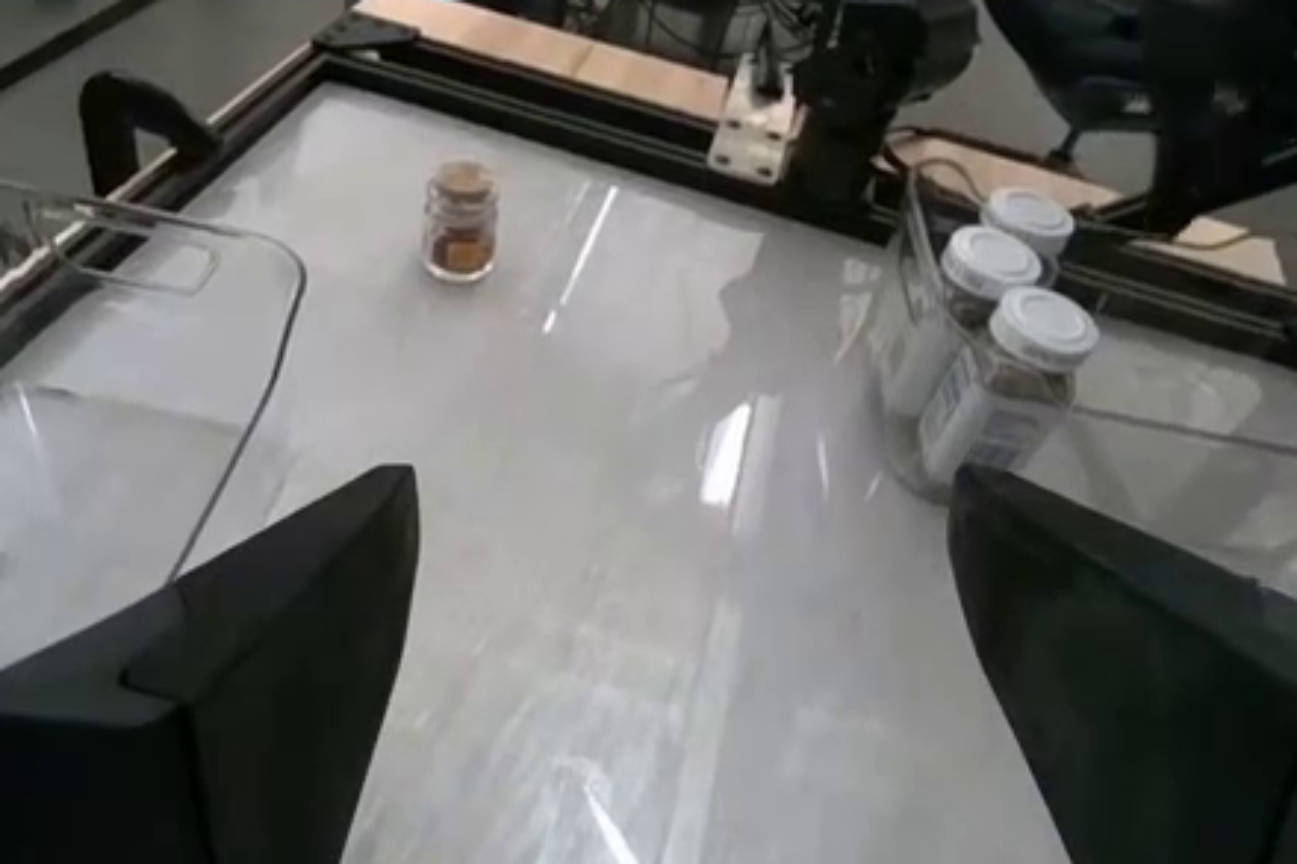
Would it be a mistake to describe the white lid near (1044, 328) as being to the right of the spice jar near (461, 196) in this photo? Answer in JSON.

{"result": "no"}

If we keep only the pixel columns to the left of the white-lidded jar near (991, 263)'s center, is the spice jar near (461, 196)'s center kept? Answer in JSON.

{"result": "yes"}

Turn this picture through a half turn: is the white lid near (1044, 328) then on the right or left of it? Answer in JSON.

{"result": "left"}

